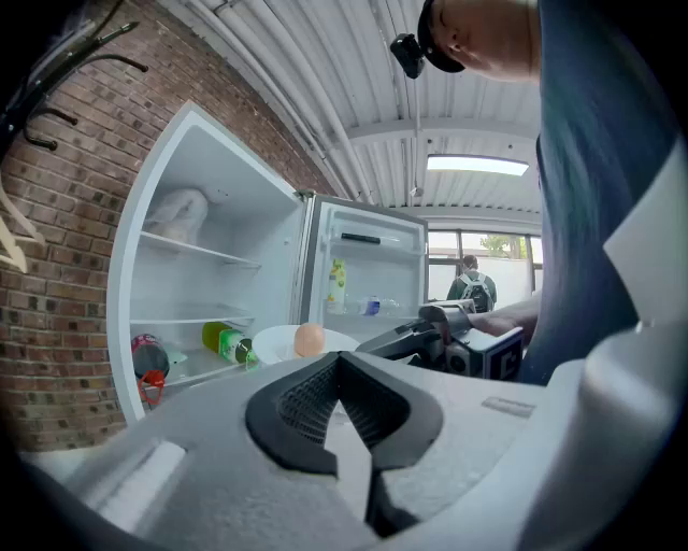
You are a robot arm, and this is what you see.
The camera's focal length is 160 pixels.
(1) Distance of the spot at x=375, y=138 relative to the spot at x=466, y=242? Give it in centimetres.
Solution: I'd say 283.3 centimetres.
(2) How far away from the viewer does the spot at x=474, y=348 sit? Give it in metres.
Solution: I'd estimate 0.118 metres.
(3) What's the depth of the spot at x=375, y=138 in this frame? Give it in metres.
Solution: The depth is 1.382 metres.
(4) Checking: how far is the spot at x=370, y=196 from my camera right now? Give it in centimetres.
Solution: I'd estimate 239.9 centimetres.
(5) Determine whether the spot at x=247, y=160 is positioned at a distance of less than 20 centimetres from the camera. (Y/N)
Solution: N.
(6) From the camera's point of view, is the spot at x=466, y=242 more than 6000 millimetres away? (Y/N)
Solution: N.
